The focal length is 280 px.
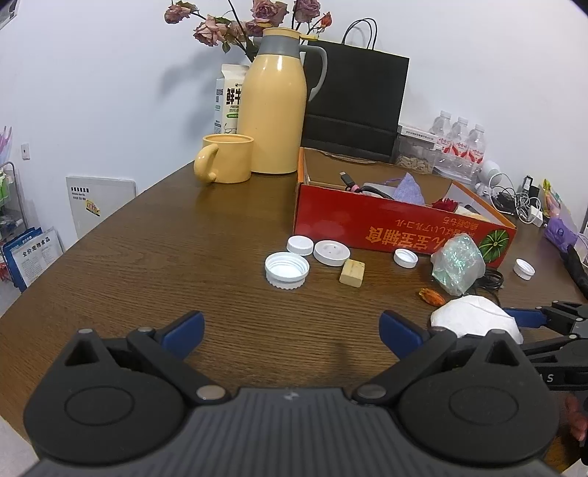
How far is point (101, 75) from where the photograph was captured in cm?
66.7

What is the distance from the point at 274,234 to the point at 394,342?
23.9 cm

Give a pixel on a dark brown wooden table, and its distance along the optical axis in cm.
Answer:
[154, 257], 26.6 cm

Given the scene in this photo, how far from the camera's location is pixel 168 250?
0.921 ft

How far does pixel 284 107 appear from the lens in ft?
1.59

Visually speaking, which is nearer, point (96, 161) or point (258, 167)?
point (258, 167)

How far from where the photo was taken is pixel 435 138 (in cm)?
55.7

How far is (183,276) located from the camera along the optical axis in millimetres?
246

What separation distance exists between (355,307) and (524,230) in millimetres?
664

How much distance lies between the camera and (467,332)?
202mm

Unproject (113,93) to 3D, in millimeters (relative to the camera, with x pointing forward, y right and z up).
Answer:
(705, -632, 537)

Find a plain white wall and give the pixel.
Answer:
(110, 92)

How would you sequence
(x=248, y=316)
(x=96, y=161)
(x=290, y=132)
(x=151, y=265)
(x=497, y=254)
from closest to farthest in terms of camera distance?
(x=248, y=316)
(x=151, y=265)
(x=497, y=254)
(x=290, y=132)
(x=96, y=161)

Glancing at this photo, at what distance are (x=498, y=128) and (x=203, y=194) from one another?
34.76 inches

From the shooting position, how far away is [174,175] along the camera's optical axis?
1.604 feet

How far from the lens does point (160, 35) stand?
0.60 meters

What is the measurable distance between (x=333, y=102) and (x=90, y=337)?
670mm

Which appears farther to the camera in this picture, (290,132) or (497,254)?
(290,132)

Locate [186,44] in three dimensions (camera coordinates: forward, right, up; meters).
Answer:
(0.624, -0.322, 0.612)
